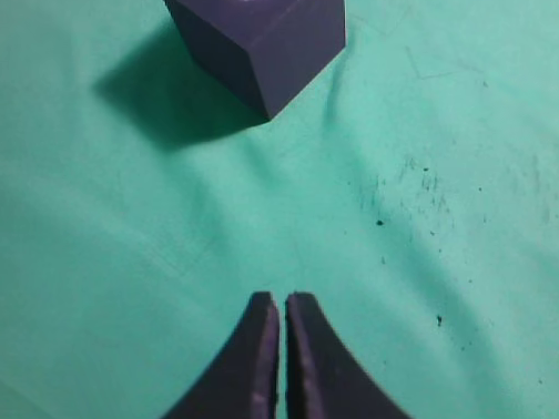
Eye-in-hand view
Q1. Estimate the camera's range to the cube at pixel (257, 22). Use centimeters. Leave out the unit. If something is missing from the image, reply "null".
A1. 30.6

